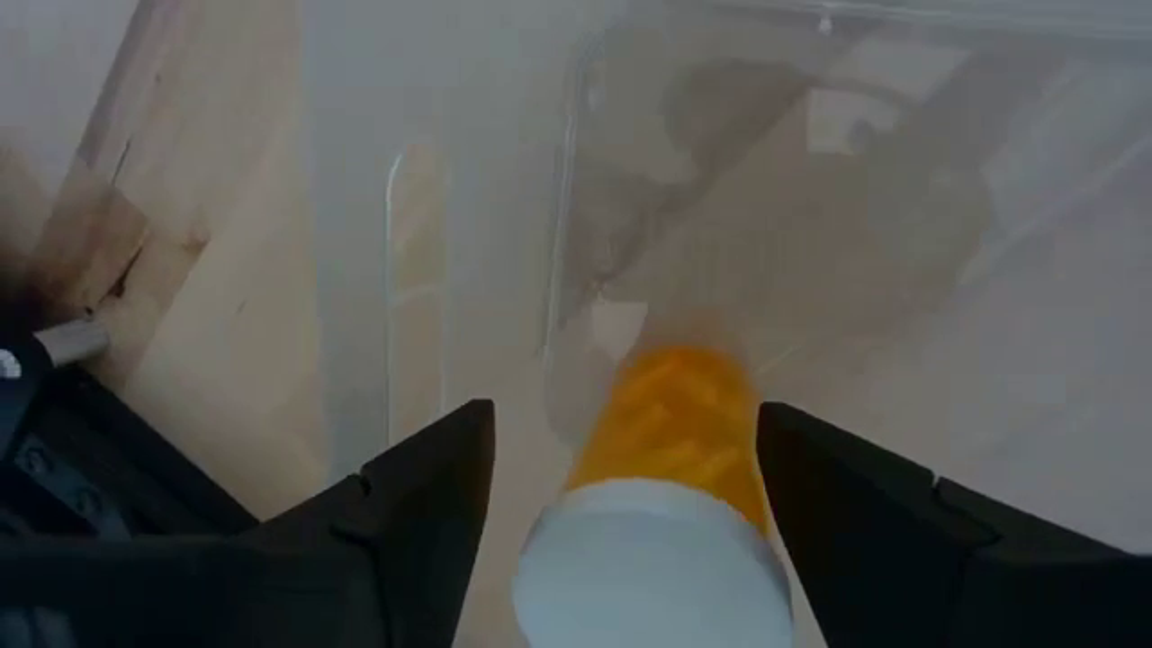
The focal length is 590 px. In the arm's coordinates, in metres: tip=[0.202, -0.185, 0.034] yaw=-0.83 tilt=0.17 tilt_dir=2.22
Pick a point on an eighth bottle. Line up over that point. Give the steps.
Eighth bottle: pixel (665, 486)
Spot straight below the gripper: (633, 431)
Error right in the image ≈ 0.007 m
Error up in the image ≈ 0.000 m
Image right, in the arm's axes = (cos(yaw), sin(yaw)) = (cos(-0.83), sin(-0.83)) = (0.675, -0.738)
Image up, in the arm's axes = (-sin(yaw), cos(yaw)) = (0.738, 0.675)
Move = error right × image right + error up × image up = 0.007 × (0.675, -0.738) + 0.000 × (0.738, 0.675) = (0.005, -0.005) m
Goal = tip + move = (0.202, -0.185) + (0.005, -0.005) = (0.207, -0.190) m
Length of the move = √(0.005² + (-0.005)²) = 0.007 m
Lined up before the move (within 0.02 m)? 0.007 < 0.02, so yes
